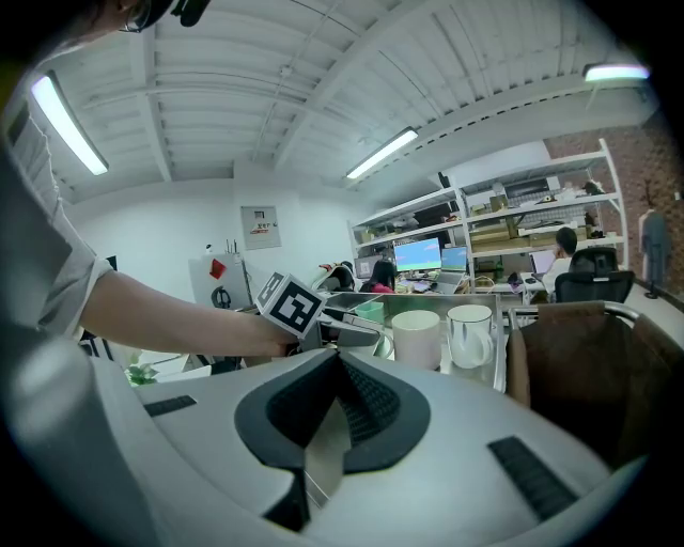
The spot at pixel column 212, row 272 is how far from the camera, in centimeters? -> It's roughly 129.9 centimeters from the lens.
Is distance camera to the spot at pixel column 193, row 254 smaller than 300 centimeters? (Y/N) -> Y
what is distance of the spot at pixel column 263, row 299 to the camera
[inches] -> I'd say 8.4 inches.
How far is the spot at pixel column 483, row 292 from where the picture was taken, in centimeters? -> Close to 151.7 centimeters.
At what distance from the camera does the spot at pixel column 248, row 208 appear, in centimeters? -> Its depth is about 183.8 centimeters.
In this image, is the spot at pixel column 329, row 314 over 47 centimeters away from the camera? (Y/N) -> N
